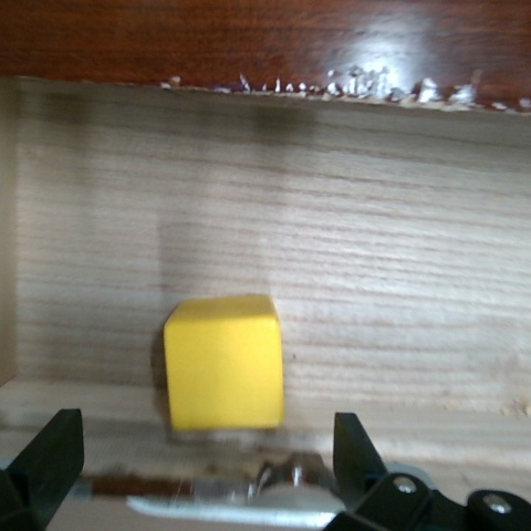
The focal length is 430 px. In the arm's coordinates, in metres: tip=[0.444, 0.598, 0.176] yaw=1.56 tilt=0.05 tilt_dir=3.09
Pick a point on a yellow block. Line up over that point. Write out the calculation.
Yellow block: at (221, 342)
Spot straight below the gripper: (215, 401)
Gap right in the image ~ 0.004 m
Gap up in the image ~ 0.026 m
Image right, in the arm's axes = (cos(yaw), sin(yaw)) = (cos(1.56), sin(1.56)) = (0.011, 1.000)
Image up, in the arm's axes = (-sin(yaw), cos(yaw)) = (-1.000, 0.011)
Move = gap right * image right + gap up * image up = 0.004 * (0.011, 1.000) + 0.026 * (-1.000, 0.011) = (-0.026, 0.004) m
Goal = tip + move = (0.444, 0.598) + (-0.026, 0.004) = (0.418, 0.602) m
Length of the move = sqrt((-0.026)**2 + 0.004**2) = 0.026 m
Already lined up (within 0.02 m)? 0.026 >= 0.02, so no
